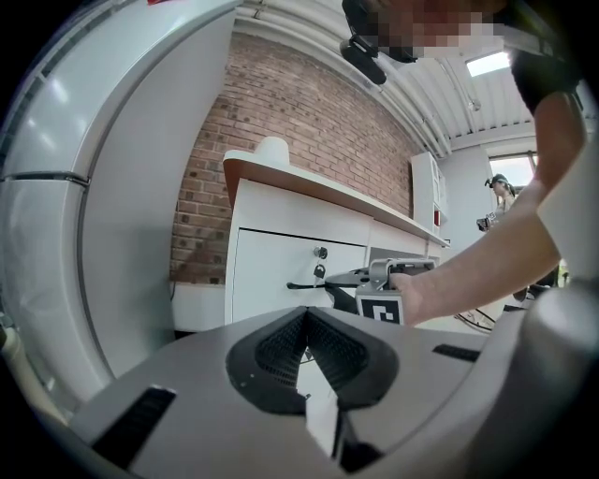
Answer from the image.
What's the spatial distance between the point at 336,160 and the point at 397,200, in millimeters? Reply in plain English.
892 millimetres
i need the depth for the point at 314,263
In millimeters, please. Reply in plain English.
The camera is 276 millimetres from the point at 314,263.
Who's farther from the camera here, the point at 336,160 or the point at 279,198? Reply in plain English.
I'd go with the point at 336,160.
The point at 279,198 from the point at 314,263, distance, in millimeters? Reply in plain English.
I get 139 millimetres.
